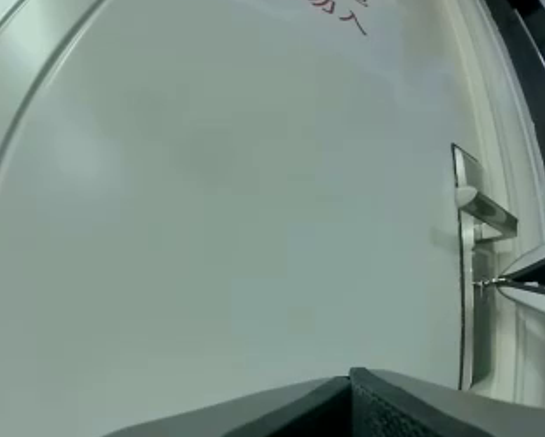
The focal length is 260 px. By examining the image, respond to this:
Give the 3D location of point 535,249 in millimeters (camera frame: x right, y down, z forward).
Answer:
(290, 29, 197)

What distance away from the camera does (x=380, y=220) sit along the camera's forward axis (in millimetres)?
230

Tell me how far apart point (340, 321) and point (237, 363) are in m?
0.084

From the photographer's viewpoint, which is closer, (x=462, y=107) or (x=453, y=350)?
(x=453, y=350)

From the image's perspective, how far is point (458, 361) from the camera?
220mm

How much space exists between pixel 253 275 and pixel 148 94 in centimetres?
15.3

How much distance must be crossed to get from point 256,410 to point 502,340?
14.23 inches

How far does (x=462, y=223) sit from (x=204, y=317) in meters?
0.307

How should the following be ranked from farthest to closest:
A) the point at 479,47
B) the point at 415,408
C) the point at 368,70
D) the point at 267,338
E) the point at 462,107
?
the point at 479,47
the point at 462,107
the point at 368,70
the point at 267,338
the point at 415,408

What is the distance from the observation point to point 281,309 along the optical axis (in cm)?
18.1

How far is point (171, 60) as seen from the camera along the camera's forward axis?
0.201m

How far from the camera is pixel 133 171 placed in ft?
0.570

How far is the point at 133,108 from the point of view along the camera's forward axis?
0.601ft

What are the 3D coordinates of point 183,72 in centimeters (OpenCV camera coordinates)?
(-7.4, -11.5, 20.2)

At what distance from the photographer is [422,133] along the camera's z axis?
29.0 centimetres

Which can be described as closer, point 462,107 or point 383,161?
point 383,161

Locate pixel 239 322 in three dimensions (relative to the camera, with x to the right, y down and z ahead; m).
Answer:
(-0.024, 0.069, 0.170)

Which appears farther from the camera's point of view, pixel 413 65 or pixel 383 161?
pixel 413 65

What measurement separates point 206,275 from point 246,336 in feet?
0.158

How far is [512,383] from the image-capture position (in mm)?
206

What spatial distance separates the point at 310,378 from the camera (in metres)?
0.173

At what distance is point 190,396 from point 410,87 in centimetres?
40.5

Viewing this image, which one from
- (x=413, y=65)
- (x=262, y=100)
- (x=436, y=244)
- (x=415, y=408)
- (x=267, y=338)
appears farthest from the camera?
(x=413, y=65)
